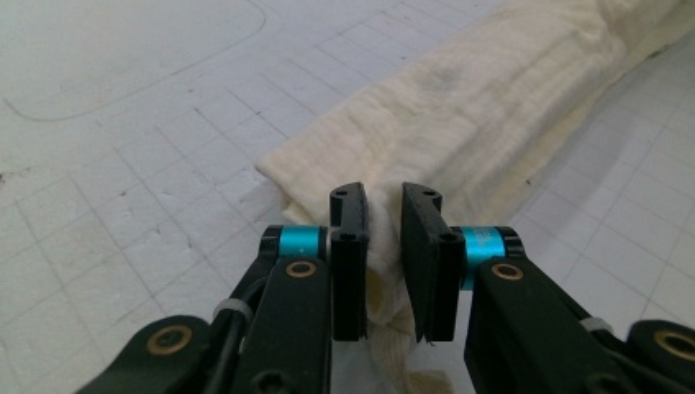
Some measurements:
1. Camera distance of the cloth @ <492, 105>? No need to be exact.
Approx. 0.13 m
2. Estimate the distance that separates the surface at <33, 176> and the cloth @ <492, 105>. No need to be exact.
Approx. 0.19 m
3. How far apart, point to point, are the surface at <466, 263> and the surface at <25, 135>? No need to be exact.
Approx. 0.19 m
4. The surface at <292, 22> is how far from the surface at <667, 306>? No need to be exact.
Approx. 0.23 m
5. Need the camera-distance difference: the surface at <292, 22> minus the surface at <25, 135>. No need to be exact.
Approx. 0.06 m
6. Can you measure the surface at <384, 102> to the surface at <9, 142>? No need to be exact.
Approx. 0.16 m
7. Where along the depth axis is the surface at <33, 176>, counting from the camera? No need to be exact.
Approx. 0.14 m
8. How far into the scene is the surface at <667, 306>, counting from the camera? No need to be exact.
Approx. 0.12 m
